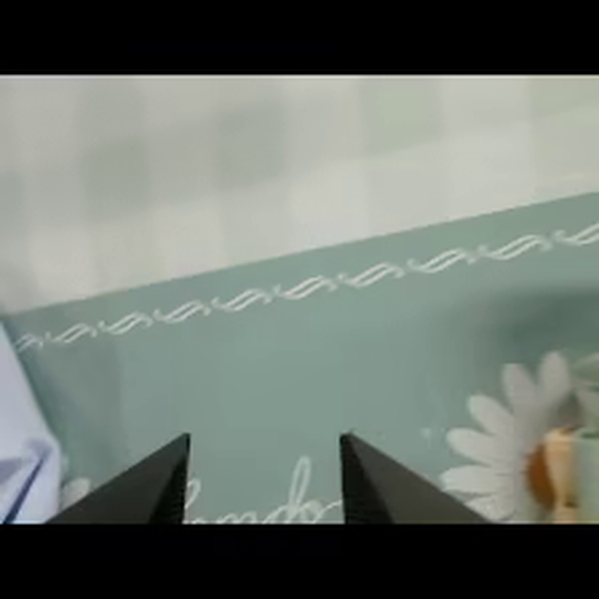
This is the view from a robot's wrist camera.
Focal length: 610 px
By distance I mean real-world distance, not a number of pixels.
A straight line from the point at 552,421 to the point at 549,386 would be 2 centimeters long.
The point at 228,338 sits 35 centimeters from the camera.
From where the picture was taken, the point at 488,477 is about 32 centimeters away.
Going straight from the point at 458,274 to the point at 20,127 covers 27 centimeters.
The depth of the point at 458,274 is 32 centimeters.
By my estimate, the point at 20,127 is 37 centimeters from the camera.
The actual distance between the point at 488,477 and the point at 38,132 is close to 32 centimeters.
